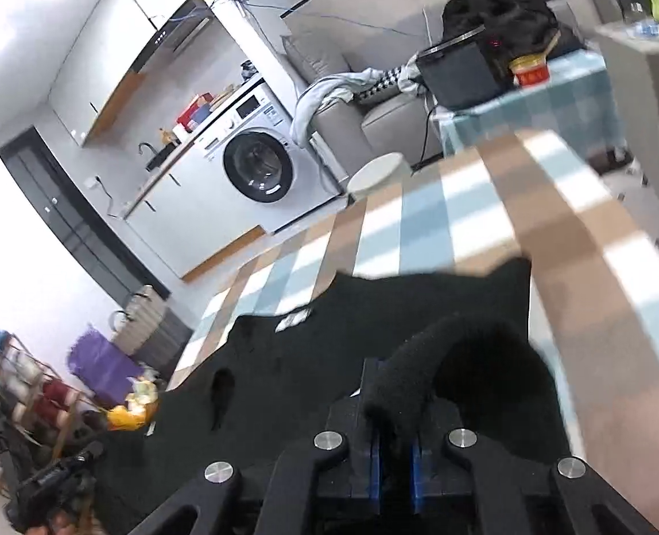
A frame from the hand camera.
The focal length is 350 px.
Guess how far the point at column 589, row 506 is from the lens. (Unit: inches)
1.7in
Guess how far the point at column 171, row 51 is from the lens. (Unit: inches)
93.8in
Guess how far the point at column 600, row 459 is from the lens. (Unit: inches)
5.0in
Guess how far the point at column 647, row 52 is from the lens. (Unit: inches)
13.3in
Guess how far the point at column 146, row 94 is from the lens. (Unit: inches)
108.6in
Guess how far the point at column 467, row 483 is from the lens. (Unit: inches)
2.5in
